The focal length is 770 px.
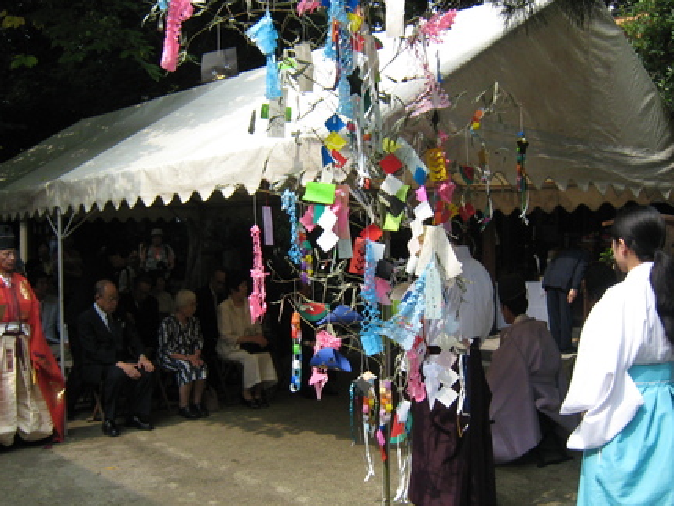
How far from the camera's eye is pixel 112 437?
638cm

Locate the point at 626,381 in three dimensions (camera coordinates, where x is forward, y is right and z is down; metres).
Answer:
(2.95, 1.12, 0.50)

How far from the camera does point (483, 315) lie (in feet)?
15.3

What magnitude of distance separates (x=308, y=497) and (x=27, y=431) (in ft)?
8.33

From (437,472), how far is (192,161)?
266 centimetres

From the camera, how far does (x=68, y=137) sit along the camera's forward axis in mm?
9504

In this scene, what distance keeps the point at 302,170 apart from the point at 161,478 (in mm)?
2474

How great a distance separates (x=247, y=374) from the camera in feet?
23.6

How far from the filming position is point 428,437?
160 inches

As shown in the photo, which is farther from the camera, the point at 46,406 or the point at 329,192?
the point at 46,406

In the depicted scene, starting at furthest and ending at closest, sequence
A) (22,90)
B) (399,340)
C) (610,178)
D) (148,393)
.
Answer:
(22,90)
(148,393)
(610,178)
(399,340)

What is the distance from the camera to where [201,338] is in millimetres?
7272

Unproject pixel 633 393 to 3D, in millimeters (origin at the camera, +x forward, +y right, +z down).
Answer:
(2940, 1149, 544)

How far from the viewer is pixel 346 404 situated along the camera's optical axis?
736 cm

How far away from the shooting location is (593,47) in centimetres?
563

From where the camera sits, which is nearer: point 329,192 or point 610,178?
point 329,192

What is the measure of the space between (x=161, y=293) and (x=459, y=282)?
18.9 ft

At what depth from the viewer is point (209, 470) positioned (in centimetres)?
541

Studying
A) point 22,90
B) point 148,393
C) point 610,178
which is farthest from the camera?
point 22,90

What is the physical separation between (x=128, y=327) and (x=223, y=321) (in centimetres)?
102

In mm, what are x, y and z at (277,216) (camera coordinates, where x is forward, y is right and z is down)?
(10908, -842, -521)

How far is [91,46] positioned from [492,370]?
21.6 feet

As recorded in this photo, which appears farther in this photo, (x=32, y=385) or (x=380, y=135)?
(x=32, y=385)
